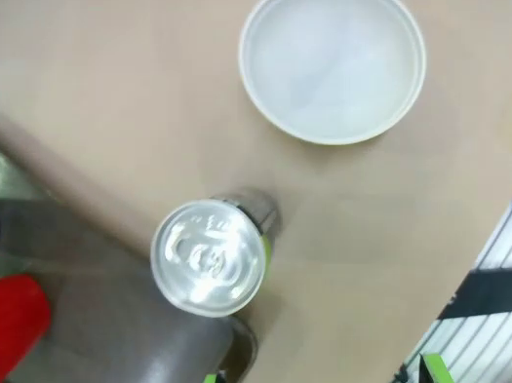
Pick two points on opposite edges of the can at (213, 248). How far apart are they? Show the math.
Real size ≈ 4.0 cm
Endpoints: (157, 230), (264, 264)
Size in pixels = sqrt((264 - 157)^2 + (264 - 230)^2) = 112 px
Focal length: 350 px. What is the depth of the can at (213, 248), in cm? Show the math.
Depth = focal length * real size / size in pixels = 350 * 4.0 / 112 = 12.5 cm
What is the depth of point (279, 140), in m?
0.230
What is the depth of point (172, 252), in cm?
12.1
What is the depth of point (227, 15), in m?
0.207
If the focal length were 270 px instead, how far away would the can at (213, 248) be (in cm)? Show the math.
Depth = focal length * real size / size in pixels = 270 * 4.0 / 112 = 9.6 cm
